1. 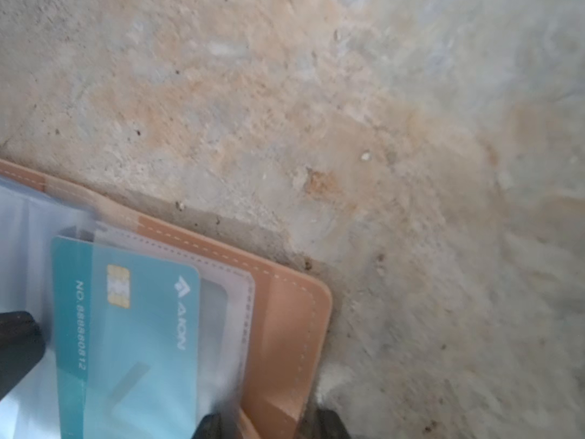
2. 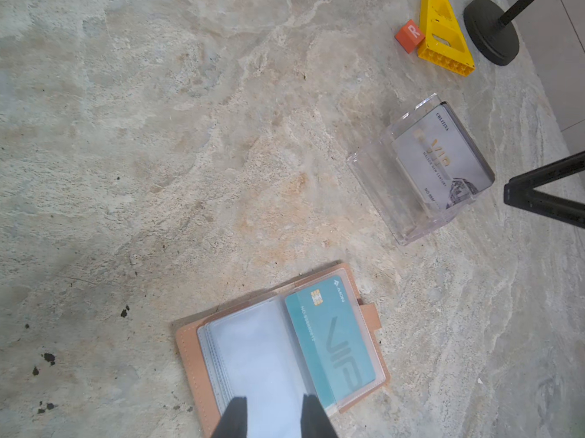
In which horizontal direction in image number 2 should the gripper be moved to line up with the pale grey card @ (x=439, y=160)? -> Right.
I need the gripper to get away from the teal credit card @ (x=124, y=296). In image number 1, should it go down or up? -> Down.
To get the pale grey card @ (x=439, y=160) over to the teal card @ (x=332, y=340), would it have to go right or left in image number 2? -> Left.
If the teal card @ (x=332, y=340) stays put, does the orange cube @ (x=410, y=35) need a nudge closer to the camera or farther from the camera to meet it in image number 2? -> Closer.
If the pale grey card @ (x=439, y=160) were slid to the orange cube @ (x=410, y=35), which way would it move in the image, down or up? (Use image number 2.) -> Up.
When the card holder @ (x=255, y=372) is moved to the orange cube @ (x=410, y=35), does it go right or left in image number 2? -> Right.
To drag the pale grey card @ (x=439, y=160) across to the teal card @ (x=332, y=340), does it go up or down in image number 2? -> Down.
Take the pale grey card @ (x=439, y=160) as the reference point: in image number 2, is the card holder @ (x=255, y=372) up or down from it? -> Down.
